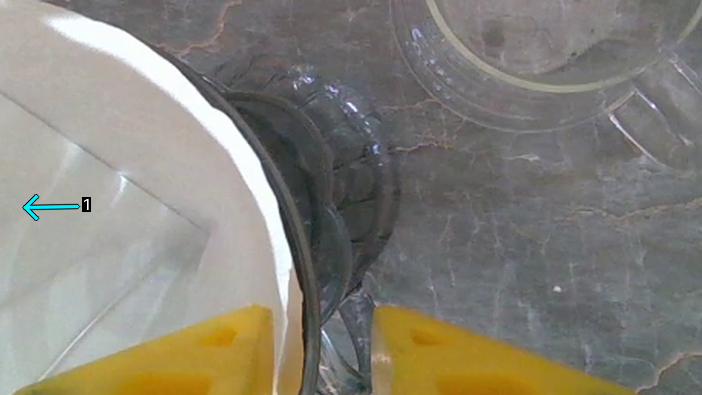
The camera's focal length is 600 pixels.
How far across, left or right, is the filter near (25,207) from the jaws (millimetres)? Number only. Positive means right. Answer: -63
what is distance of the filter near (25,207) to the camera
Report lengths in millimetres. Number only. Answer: 125
